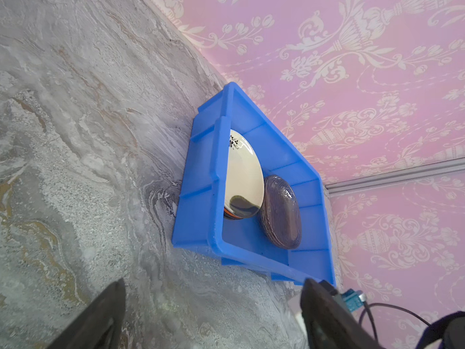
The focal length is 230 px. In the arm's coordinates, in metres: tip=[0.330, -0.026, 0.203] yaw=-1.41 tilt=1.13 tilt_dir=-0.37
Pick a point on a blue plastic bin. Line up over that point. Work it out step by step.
Blue plastic bin: at (197, 236)
Spot straight below the gripper: (61, 283)
Gap right in the image ≈ 0.114 m
Gap up in the image ≈ 0.044 m
Image right, in the arm's axes = (cos(yaw), sin(yaw)) = (cos(-1.41), sin(-1.41)) = (0.160, -0.987)
Image up, in the arm's axes = (-sin(yaw), cos(yaw)) = (0.987, 0.160)
Move = gap right · image right + gap up · image up = 0.114 · (0.160, -0.987) + 0.044 · (0.987, 0.160) = (0.062, -0.105) m
Goal = tip + move = (0.330, -0.026) + (0.062, -0.105) = (0.392, -0.131) m
Length of the move = √(0.062² + (-0.105)²) = 0.122 m
Lined up before moving (within 0.02 m)? 0.122 ≥ 0.02, so no
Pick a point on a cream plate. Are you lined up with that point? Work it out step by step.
Cream plate: at (244, 183)
Spot straight below the gripper: (61, 283)
Gap right in the image ≈ 0.255 m
Gap up in the image ≈ 0.149 m
Image right, in the arm's axes = (cos(yaw), sin(yaw)) = (cos(-1.41), sin(-1.41)) = (0.160, -0.987)
Image up, in the arm's axes = (-sin(yaw), cos(yaw)) = (0.987, 0.160)
Move = gap right · image right + gap up · image up = 0.255 · (0.160, -0.987) + 0.149 · (0.987, 0.160) = (0.188, -0.228) m
Goal = tip + move = (0.330, -0.026) + (0.188, -0.228) = (0.518, -0.254) m
Length of the move = √(0.188² + (-0.228)²) = 0.296 m
Lined up (within 0.02 m)? 0.296 ≥ 0.02, so no
